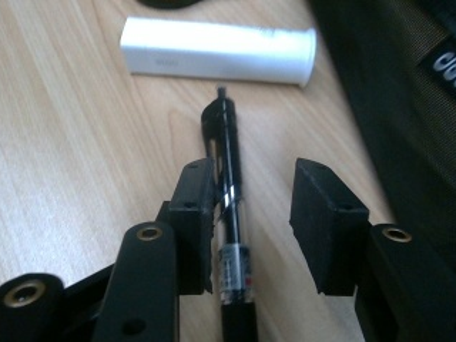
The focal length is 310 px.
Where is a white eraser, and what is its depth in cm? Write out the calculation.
Location: (201, 50)
Edges: (120, 45), (314, 58)
Span in pixels = √((314 − 120)² + (58 − 45)²) = 194 px
Actual span ≈ 8.9 cm
Depth = focal length × actual span / span in pixels = 310 × 8.9 / 194 = 14.2 cm
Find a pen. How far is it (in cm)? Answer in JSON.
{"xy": [218, 117], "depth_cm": 13.0}
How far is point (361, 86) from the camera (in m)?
0.144
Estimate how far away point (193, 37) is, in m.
0.142
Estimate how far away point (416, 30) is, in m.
0.099
